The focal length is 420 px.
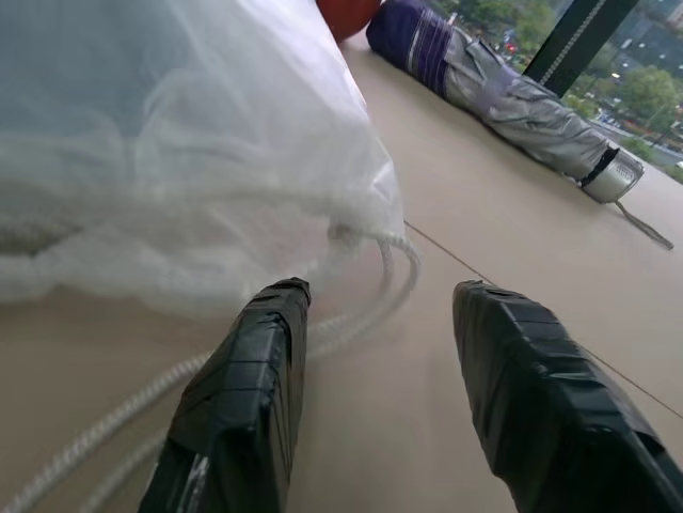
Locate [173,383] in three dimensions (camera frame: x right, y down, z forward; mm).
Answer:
(-38, 29, 97)

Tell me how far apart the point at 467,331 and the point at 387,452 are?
38 millimetres

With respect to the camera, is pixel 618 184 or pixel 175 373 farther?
pixel 618 184

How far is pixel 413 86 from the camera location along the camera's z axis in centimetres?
34.0

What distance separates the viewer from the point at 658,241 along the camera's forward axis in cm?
31.4

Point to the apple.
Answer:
(347, 12)

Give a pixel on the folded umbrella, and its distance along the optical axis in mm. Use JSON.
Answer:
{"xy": [513, 102], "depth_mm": 303}

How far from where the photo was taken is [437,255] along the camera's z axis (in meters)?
0.166

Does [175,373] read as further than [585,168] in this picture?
No

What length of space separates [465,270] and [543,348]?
0.357 ft

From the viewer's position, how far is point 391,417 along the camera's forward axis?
111 millimetres

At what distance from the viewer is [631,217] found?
1.055 ft

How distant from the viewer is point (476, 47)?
308 mm

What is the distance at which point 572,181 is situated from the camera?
0.333 metres

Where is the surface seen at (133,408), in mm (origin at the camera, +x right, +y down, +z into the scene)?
(-45, 33, 92)

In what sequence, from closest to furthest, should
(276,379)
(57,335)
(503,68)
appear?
(276,379)
(57,335)
(503,68)

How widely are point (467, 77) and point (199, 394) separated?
312 millimetres

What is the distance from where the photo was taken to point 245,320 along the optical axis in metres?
0.079

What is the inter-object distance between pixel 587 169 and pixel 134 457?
1.088 ft
